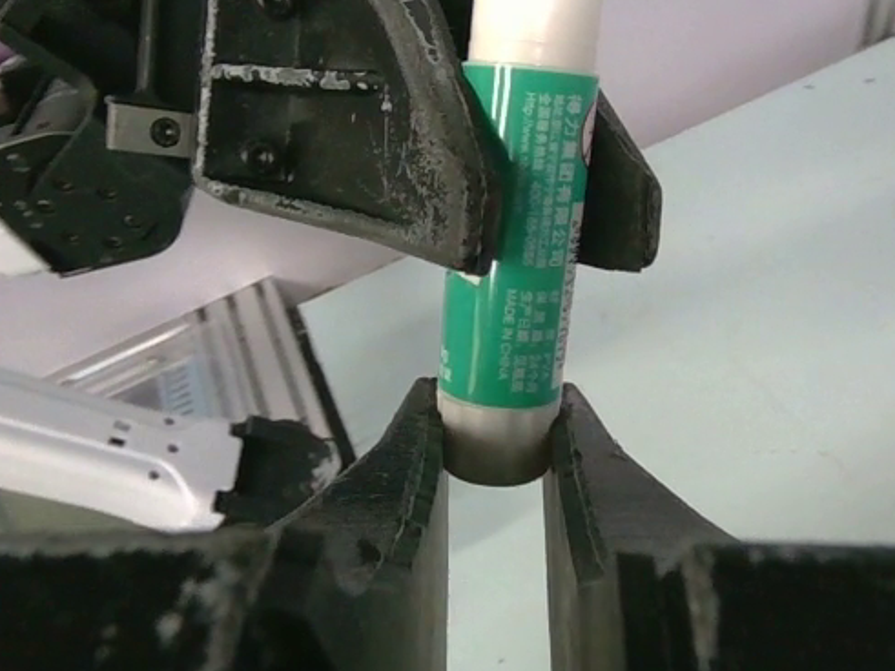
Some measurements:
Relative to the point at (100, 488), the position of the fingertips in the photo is higher.
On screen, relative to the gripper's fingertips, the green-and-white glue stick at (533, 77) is higher.
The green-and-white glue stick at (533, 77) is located 2.7 inches from the end effector's fingertips.
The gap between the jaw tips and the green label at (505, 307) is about 1.8 inches.
